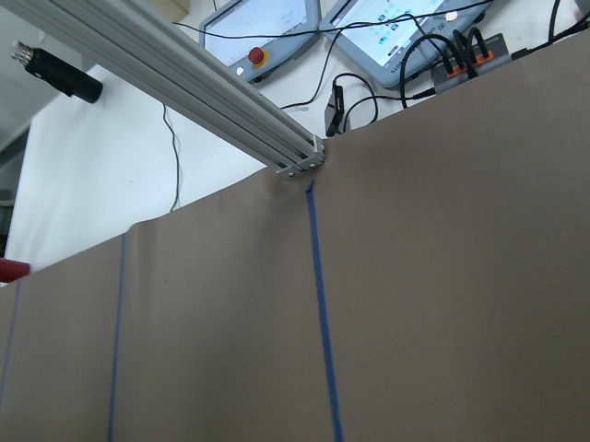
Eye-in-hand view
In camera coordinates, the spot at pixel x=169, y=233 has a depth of 68.2 cm.
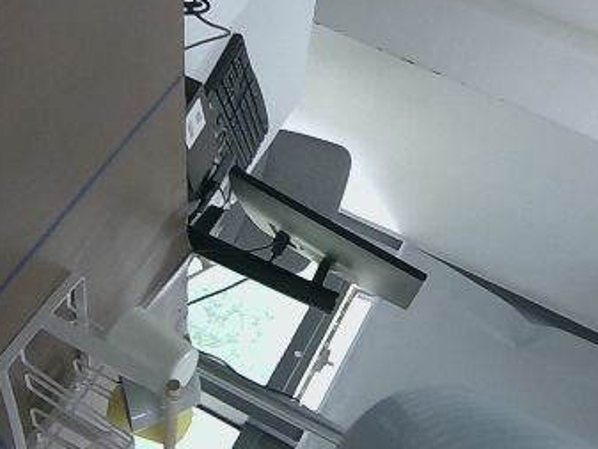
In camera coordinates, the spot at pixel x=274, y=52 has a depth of 159.4 cm.
